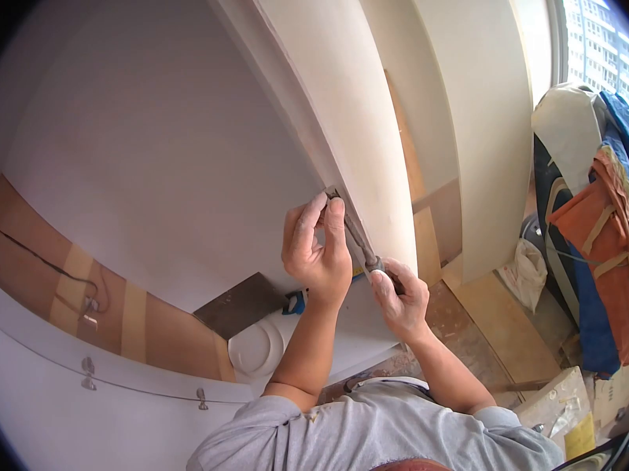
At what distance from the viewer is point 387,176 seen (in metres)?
0.294

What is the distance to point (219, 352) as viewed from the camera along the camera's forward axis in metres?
1.276

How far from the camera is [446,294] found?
1495mm

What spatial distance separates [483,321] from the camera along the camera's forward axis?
4.074 feet

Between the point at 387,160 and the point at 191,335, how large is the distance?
4.502ft

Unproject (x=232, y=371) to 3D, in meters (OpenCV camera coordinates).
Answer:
(-0.522, 0.853, 1.290)

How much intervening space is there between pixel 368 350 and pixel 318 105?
4.337ft

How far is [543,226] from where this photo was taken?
0.931 m

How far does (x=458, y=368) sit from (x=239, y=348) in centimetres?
133.9

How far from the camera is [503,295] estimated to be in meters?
1.236

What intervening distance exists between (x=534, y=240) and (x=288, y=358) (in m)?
1.918

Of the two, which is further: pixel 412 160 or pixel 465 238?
pixel 465 238

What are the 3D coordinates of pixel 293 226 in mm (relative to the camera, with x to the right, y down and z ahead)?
(-25, -11, 289)

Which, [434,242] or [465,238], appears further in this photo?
[434,242]

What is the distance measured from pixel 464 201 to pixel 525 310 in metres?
0.975

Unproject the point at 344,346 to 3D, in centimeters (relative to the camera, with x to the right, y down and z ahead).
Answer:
(15.6, 58.8, 118.8)

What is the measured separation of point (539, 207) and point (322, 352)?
140.5 centimetres

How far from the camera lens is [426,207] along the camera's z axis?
3.798 feet

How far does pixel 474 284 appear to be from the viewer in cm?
141.3

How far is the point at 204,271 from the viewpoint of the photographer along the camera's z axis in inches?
51.14
